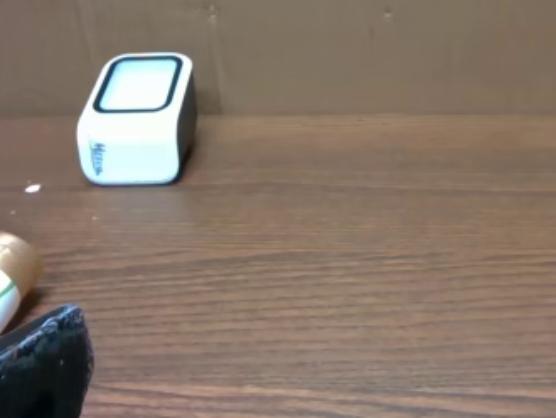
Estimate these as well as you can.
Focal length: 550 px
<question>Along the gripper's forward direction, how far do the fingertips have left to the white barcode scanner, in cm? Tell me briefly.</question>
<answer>38.2 centimetres.</answer>
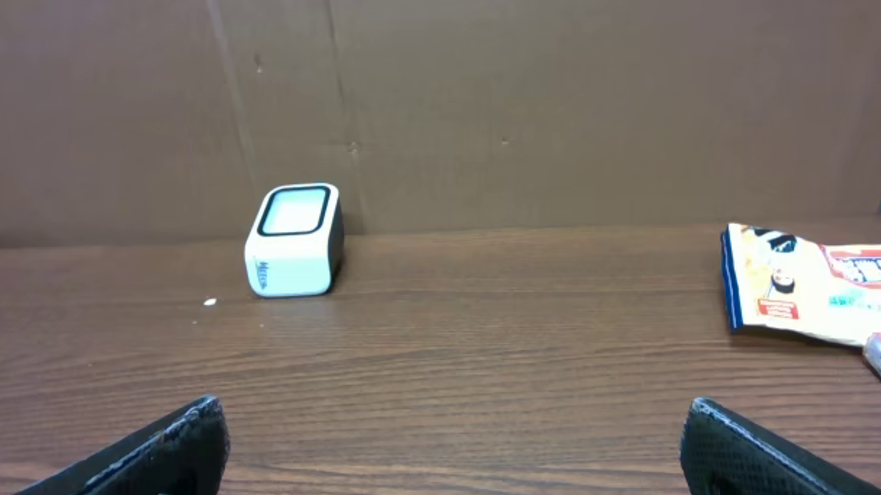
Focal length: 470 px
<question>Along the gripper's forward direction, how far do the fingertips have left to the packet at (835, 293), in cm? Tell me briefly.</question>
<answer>25.7 centimetres.</answer>
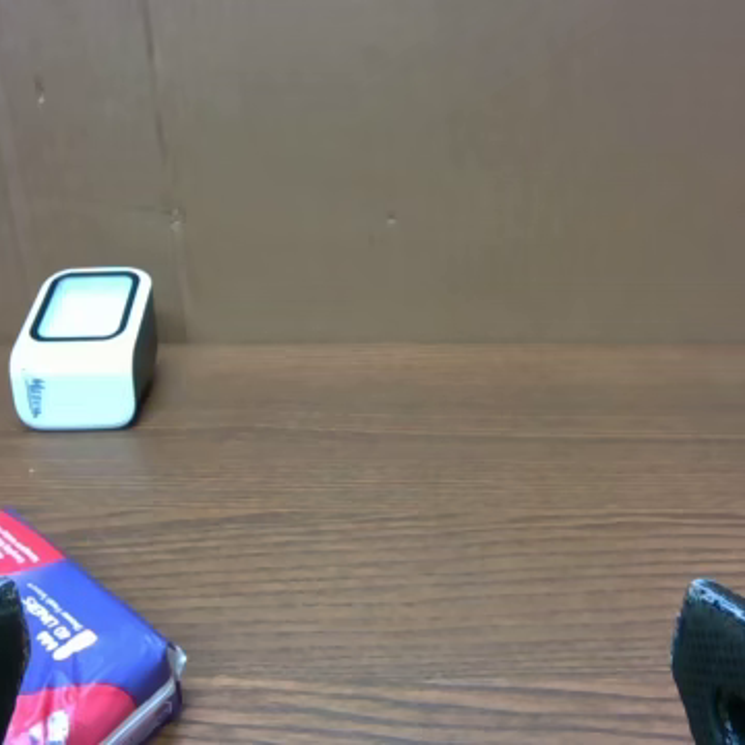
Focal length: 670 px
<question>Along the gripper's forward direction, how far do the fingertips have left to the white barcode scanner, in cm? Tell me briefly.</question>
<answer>38.5 centimetres.</answer>
